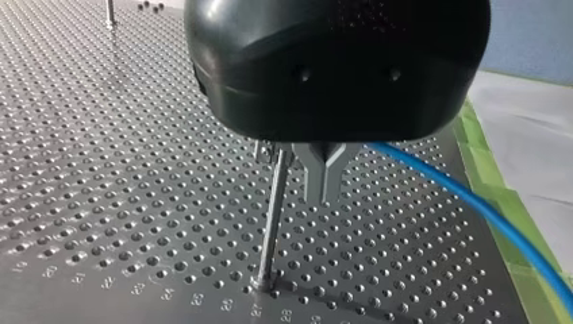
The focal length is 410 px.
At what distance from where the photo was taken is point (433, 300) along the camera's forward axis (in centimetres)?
30.2

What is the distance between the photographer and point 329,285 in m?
0.30

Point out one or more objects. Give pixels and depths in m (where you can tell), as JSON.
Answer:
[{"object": "blue cable", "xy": [473, 203]}, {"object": "thin upright post", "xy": [272, 208], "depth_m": 0.250}]

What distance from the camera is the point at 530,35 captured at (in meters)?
0.92

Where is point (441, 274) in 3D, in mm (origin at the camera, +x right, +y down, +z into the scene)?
(118, 79, 324)

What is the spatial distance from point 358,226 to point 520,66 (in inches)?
28.02

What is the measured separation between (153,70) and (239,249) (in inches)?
13.81

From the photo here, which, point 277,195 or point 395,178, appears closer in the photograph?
point 277,195

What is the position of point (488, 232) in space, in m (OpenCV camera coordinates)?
(0.180, 0.053, 0.376)

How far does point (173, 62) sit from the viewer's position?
0.59 meters

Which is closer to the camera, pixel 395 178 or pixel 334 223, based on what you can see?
pixel 334 223

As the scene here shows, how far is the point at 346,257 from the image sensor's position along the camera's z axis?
0.33m

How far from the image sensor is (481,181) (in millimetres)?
447

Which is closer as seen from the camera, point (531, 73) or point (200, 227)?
point (200, 227)

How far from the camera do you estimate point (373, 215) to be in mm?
372

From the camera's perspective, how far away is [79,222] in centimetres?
31.4

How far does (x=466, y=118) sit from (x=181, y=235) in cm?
44.1

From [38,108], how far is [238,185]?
24.2 cm
